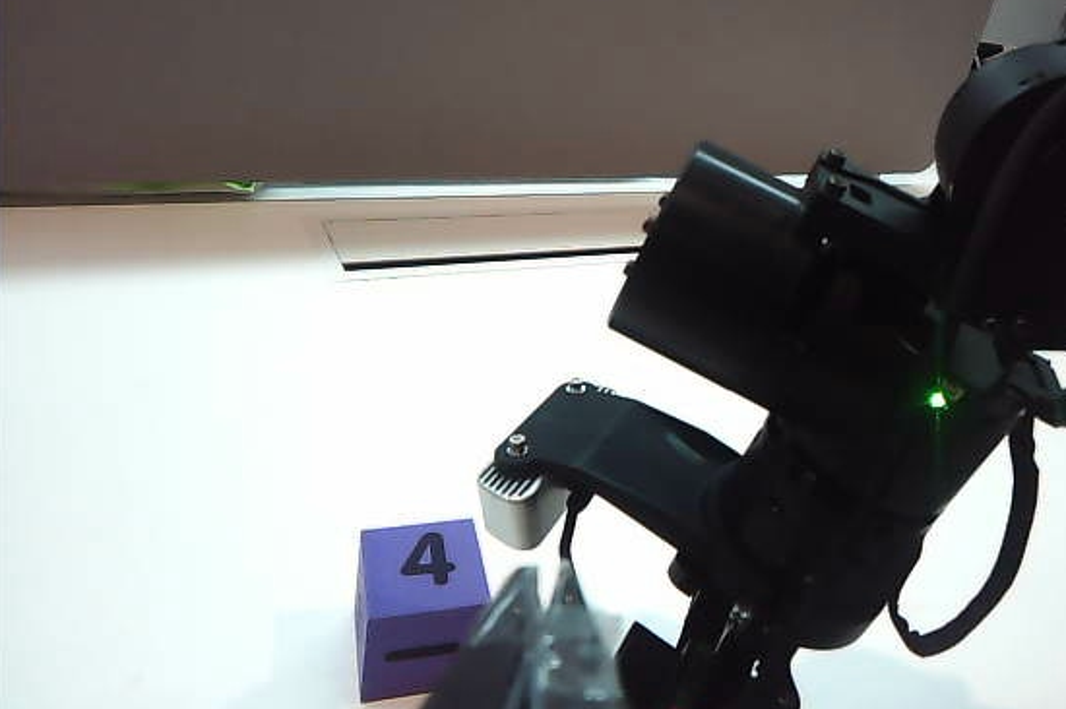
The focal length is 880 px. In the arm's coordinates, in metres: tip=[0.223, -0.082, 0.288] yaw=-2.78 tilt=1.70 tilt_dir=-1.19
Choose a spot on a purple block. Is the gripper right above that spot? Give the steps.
Purple block: at (423, 591)
Where the gripper would land: below the picture
Gap right in the picture ≈ -0.050 m
Gap up in the picture ≈ 0.217 m
Picture right, in the arm's axes = (cos(yaw), sin(yaw)) = (cos(-2.78), sin(-2.78)) = (-0.935, -0.354)
Picture up, in the arm's axes = (-sin(yaw), cos(yaw)) = (0.354, -0.935)
Move = gap right * picture right + gap up * picture up = -0.050 * (-0.935, -0.354) + 0.217 * (0.354, -0.935) = (0.124, -0.185) m
Target = tip + move = (0.223, -0.082) + (0.124, -0.185) = (0.347, -0.267) m
Distance to move = sqrt(0.124^2 + (-0.185)^2) = 0.223 m
Lined up (within 0.02 m)? 0.223 >= 0.02, so no
